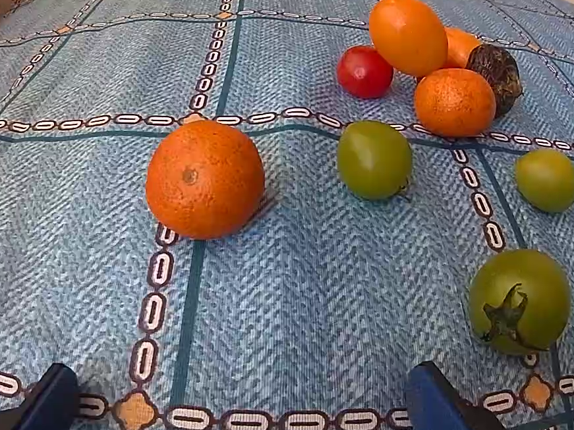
From the image, the width of the lone orange is estimated at 0.04 meters.
The distance between the lens and the smooth orange fruit is 0.15 meters.
The distance from the mandarin @ (455,102) to the smooth orange fruit @ (408,35) is 0.04 meters.
Judging by eye, the lone orange is 0.12 meters from the camera.
Of the blue checked tablecloth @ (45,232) and the red tomato, the one nearer the lens is the blue checked tablecloth.
